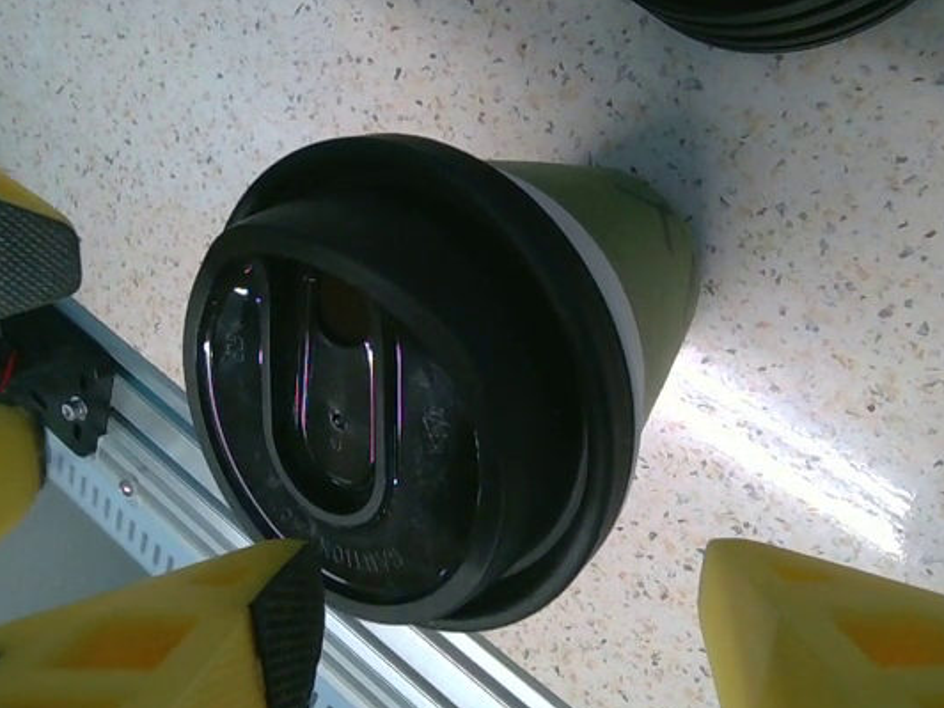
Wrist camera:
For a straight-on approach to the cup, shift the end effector 0.012 m left and 0.016 m up.
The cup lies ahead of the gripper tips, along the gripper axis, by 0.018 m.
